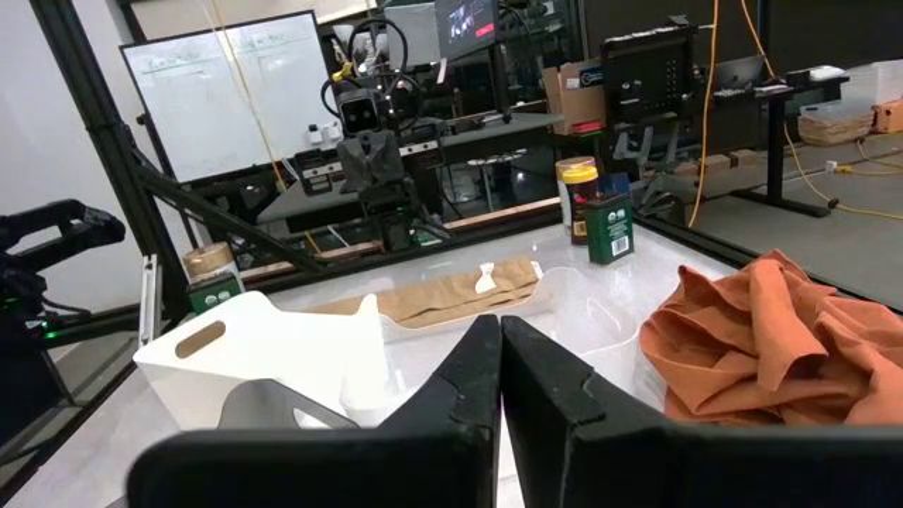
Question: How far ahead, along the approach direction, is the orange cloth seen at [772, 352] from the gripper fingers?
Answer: about 0.143m

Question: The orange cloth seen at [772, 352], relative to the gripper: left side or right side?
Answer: right

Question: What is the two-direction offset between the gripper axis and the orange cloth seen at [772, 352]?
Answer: 0.179m to the right; 0.096m down

